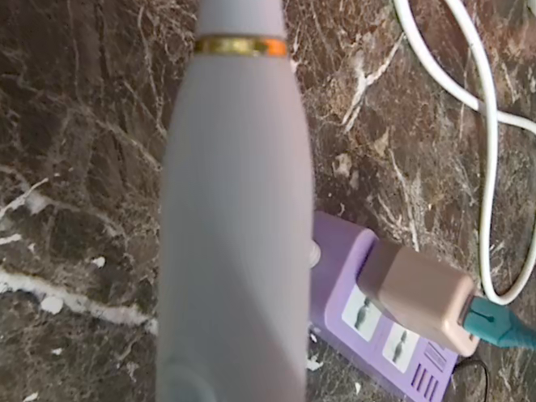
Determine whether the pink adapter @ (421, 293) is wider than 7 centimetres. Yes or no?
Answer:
no
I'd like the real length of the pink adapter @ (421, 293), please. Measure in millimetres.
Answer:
47
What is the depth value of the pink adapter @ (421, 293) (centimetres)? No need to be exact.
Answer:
23
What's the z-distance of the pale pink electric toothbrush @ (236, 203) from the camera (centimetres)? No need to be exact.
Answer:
7
